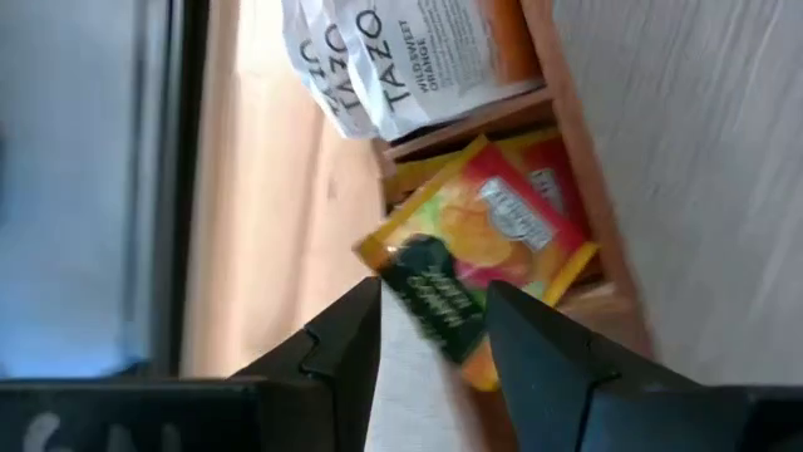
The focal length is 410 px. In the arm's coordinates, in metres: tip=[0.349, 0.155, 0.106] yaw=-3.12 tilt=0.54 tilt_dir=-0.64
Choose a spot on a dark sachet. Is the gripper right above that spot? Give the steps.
Dark sachet: at (433, 299)
Where the gripper would land: (471, 285)
Gap right in the image ~ -0.011 m
Gap up in the image ~ -0.004 m
Image right, in the arm's axes = (cos(yaw), sin(yaw)) = (cos(-3.12), sin(-3.12)) = (-1.000, -0.022)
Image up, in the arm's axes = (-sin(yaw), cos(yaw)) = (0.022, -1.000)
Move = gap right * image right + gap up * image up = -0.011 * (-1.000, -0.022) + (-0.004) * (0.022, -1.000) = (0.011, 0.004) m
Goal = tip + move = (0.349, 0.155) + (0.011, 0.004) = (0.360, 0.159) m
Distance to move = sqrt(0.011**2 + 0.004**2) = 0.012 m
Lined up (within 0.02 m)? 0.012 < 0.02, so yes
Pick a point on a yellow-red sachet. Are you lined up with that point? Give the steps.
Yellow-red sachet: at (502, 219)
Where the gripper would land: (471, 285)
Gap right in the image ~ 0.008 m
Gap up in the image ~ 0.022 m
Image right, in the arm's axes = (cos(yaw), sin(yaw)) = (cos(-3.12), sin(-3.12)) = (-1.000, -0.022)
Image up, in the arm's axes = (-sin(yaw), cos(yaw)) = (0.022, -1.000)
Move = gap right * image right + gap up * image up = 0.008 * (-1.000, -0.022) + 0.022 * (0.022, -1.000) = (-0.008, -0.022) m
Goal = tip + move = (0.349, 0.155) + (-0.008, -0.022) = (0.341, 0.133) m
Distance to move = sqrt((-0.008)**2 + (-0.022)**2) = 0.023 m
Lined up (within 0.02 m)? 0.023 >= 0.02, so no
